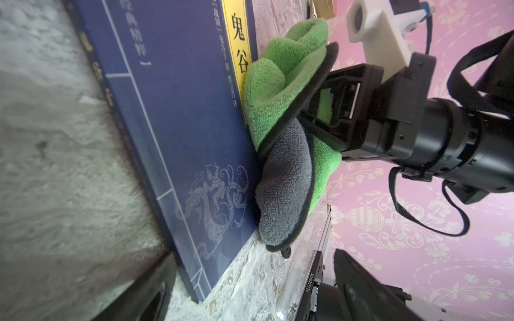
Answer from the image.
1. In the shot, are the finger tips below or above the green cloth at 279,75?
Below.
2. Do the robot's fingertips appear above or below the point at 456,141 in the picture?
Below.
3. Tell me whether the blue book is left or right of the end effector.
Left.
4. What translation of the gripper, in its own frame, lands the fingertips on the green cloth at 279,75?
Right by 2.0 cm; up by 7.8 cm; forward by 10.3 cm.
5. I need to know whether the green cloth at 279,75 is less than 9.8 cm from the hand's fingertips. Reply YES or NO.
NO.
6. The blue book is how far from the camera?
Approximately 9.5 cm.
